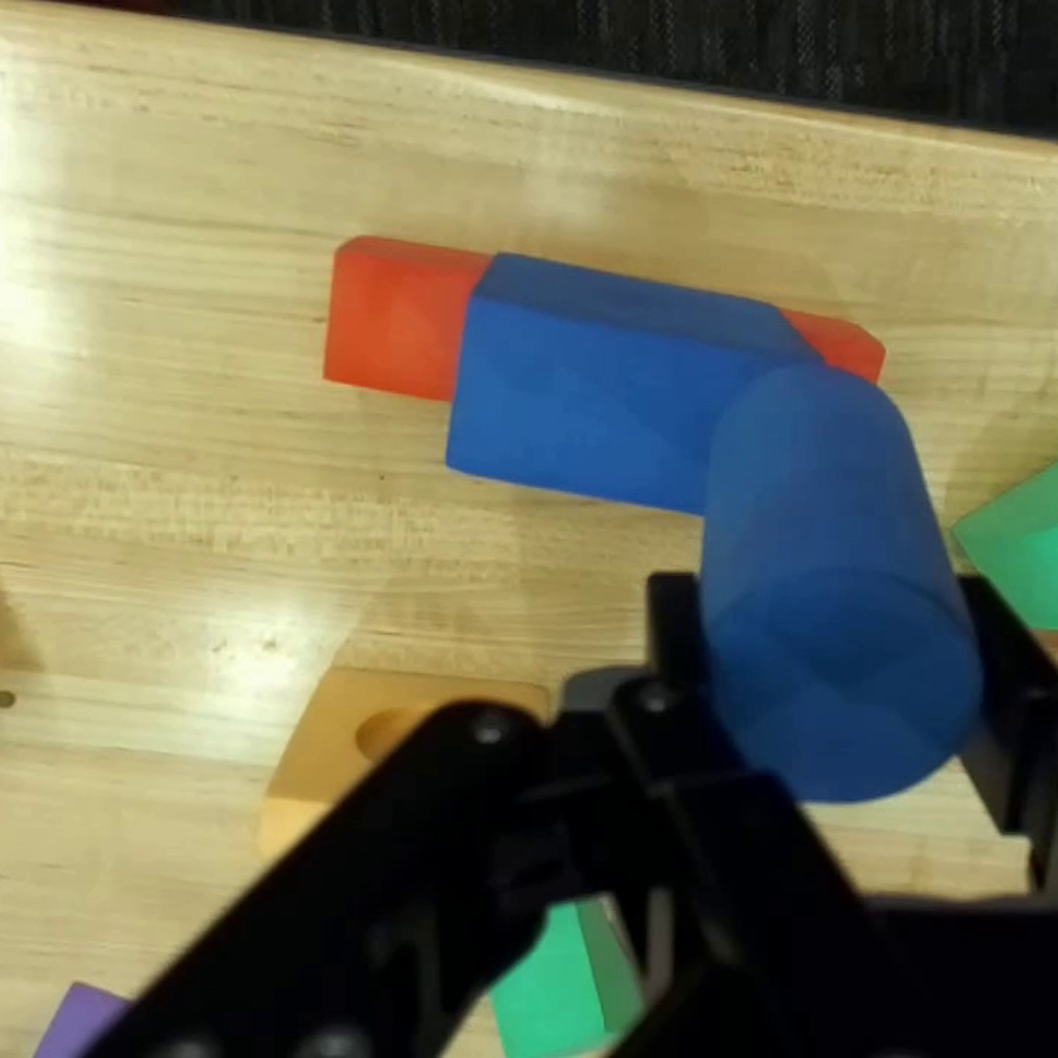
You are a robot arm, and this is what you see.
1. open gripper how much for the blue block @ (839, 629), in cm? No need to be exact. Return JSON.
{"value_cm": 4}
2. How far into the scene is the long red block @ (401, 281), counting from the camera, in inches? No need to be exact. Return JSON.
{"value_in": 11}
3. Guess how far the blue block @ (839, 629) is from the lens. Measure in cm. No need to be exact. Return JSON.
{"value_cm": 14}
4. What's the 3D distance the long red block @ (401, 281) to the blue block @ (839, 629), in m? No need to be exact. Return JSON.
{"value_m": 0.18}
